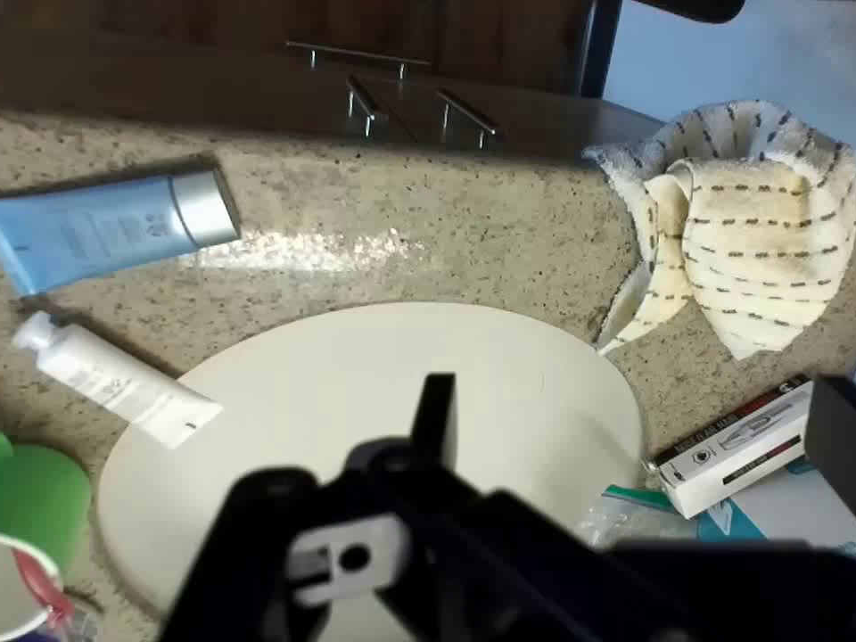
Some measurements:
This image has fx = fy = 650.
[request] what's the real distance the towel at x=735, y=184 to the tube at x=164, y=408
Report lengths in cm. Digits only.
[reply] 38.3
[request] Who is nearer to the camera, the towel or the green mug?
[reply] green mug
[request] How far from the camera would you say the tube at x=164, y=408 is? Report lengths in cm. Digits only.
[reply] 40.1
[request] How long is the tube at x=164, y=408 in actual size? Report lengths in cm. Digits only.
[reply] 11.6
